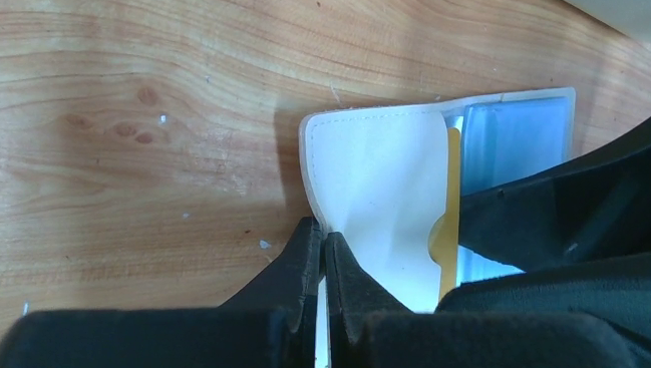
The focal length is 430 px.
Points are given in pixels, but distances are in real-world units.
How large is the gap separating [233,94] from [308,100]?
2.6 centimetres

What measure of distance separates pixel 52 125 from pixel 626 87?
28.4 centimetres

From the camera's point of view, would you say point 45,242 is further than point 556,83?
No

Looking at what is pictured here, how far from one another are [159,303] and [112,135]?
2.03 inches

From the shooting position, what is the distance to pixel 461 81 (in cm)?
17.8

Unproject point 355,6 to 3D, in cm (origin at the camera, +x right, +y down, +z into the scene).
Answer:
(1.0, -5.9, 14.5)

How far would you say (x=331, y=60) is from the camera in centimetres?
14.4

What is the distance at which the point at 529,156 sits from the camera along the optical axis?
0.201m

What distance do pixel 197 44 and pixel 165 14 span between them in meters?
0.011

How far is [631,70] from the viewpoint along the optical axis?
247mm

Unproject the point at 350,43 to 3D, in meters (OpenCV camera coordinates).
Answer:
(0.009, -0.047, 0.146)

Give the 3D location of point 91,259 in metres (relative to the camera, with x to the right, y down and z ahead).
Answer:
(-0.064, 0.021, 0.118)

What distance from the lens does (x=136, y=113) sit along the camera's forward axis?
0.382 feet

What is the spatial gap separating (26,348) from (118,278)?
0.322 ft

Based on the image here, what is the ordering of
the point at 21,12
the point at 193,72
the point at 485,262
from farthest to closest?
the point at 485,262 → the point at 193,72 → the point at 21,12

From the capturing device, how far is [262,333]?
38 millimetres

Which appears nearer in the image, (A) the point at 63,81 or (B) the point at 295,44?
(A) the point at 63,81

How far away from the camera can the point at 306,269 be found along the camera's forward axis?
105 millimetres

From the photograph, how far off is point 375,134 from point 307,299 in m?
0.078

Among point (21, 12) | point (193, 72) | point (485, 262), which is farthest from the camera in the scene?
point (485, 262)

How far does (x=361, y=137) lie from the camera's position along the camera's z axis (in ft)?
0.486

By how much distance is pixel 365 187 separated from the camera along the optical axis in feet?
0.500

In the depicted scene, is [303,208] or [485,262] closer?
[303,208]
